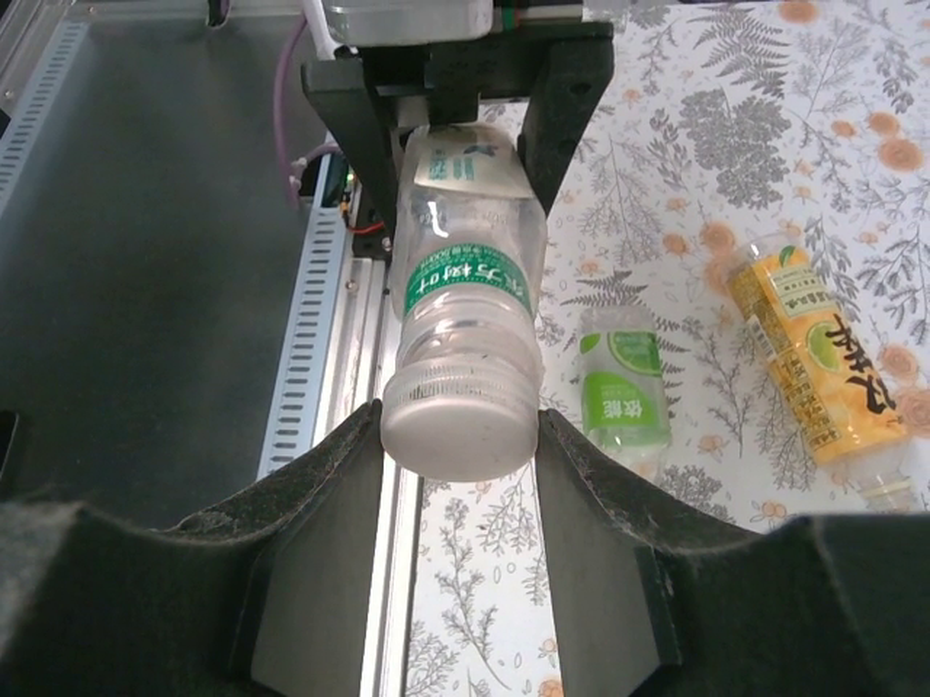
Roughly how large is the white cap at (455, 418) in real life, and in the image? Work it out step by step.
Real span ≈ 3.7 cm
Edges: (383, 416), (537, 421)
Apparent span = √((537 − 383)² + (421 − 416)²) = 154 px
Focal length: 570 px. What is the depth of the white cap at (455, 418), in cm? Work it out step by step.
Depth = focal length × real span / apparent span = 570 × 3.7 / 154 = 13.7 cm
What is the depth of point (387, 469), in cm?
44.7
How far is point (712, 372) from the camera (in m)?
0.460
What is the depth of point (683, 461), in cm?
43.2
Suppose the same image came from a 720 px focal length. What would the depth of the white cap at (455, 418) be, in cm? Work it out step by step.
Depth = focal length × real span / apparent span = 720 × 3.7 / 154 = 17.3 cm
